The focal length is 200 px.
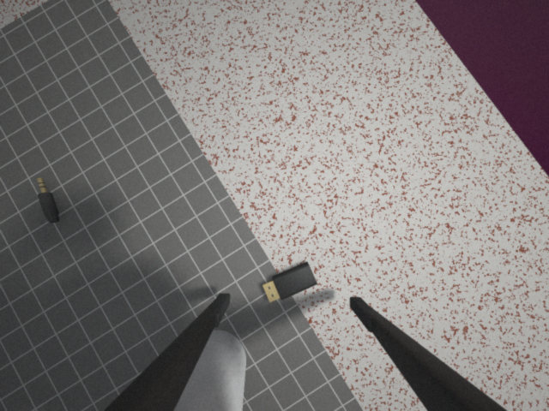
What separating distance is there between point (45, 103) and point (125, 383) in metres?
0.241

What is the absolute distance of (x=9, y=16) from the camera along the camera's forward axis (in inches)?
6.95

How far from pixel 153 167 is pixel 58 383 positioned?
0.186 m

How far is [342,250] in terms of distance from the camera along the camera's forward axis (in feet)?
0.527

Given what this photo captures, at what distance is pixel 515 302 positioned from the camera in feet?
0.513

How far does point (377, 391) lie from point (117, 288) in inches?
8.62

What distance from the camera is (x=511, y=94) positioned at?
1076mm

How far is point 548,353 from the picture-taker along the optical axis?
0.154 metres

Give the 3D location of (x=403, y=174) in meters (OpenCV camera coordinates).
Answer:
(0.105, -0.026, 0.163)

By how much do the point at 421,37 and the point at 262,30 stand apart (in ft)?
0.445

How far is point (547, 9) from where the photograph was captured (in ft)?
3.609

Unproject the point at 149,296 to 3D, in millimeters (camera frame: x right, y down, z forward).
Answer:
(-100, 73, 160)

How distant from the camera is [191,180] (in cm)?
16.5

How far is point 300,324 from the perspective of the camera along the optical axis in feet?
0.516

